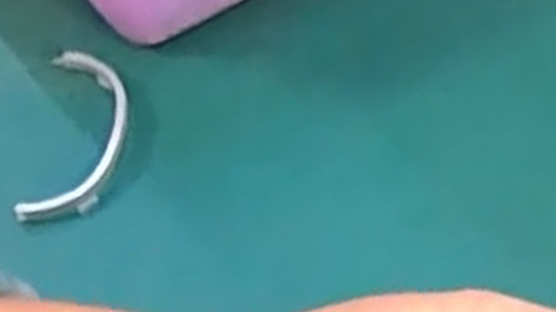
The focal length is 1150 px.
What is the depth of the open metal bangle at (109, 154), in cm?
37.4
